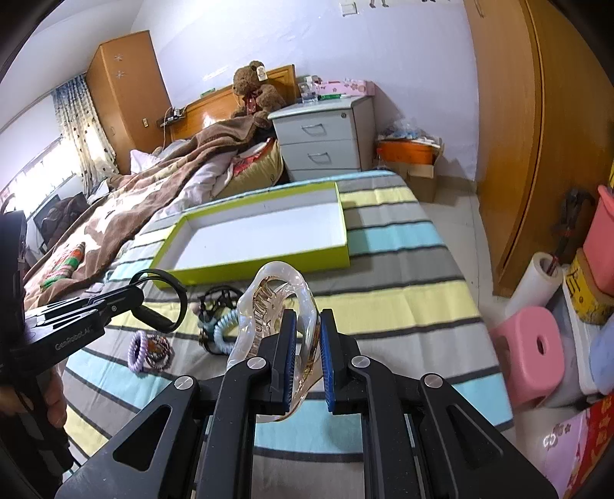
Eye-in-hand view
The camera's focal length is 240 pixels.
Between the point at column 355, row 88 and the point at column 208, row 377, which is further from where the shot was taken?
The point at column 355, row 88.
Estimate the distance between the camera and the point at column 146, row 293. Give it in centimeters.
About 30.0 centimetres.
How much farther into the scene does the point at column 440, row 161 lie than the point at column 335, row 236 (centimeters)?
About 85.7 centimetres.
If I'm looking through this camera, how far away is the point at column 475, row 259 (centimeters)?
About 80.8 centimetres.
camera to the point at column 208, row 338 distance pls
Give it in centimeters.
About 21.9 centimetres.
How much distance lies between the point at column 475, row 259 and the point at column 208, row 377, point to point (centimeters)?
About 102.3 centimetres.
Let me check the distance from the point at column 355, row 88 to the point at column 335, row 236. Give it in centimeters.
About 108.9 centimetres.
